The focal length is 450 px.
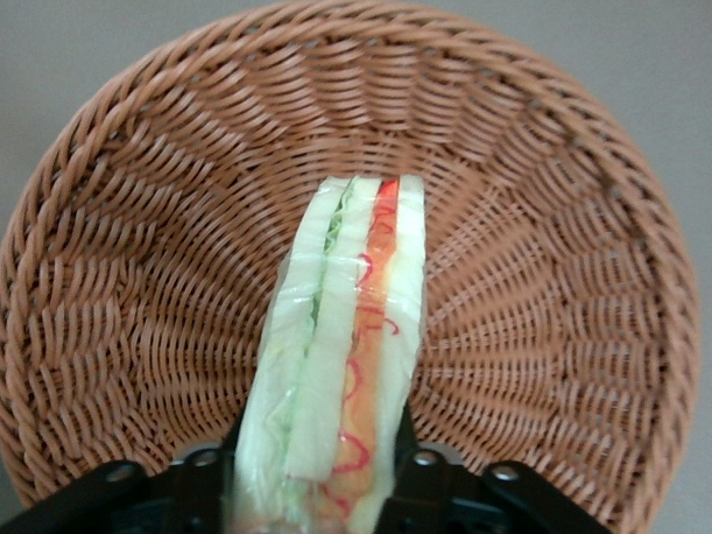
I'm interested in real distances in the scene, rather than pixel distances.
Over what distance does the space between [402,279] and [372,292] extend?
1.3 cm

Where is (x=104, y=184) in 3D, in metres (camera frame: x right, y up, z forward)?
(-0.106, 0.034, 0.191)

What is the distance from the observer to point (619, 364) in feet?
0.66

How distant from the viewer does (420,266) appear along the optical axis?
0.17 m

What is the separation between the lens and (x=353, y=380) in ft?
0.44

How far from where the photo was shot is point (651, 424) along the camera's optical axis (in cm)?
18.9

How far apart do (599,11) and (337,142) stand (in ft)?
0.48

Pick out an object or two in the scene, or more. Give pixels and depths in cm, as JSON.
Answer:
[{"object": "sandwich", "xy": [350, 328], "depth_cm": 14.5}, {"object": "basket", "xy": [547, 281], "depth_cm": 22.3}]

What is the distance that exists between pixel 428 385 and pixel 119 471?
5.97 inches

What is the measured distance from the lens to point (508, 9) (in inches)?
8.75

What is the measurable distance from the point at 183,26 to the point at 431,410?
8.96 inches

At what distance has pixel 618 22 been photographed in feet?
0.73

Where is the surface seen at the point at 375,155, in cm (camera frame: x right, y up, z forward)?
(1.0, 5.4, 21.9)

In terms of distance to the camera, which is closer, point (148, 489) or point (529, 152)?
point (148, 489)

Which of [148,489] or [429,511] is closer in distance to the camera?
[429,511]

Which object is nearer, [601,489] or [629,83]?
[601,489]

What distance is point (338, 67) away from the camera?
0.620ft

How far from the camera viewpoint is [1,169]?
0.23m
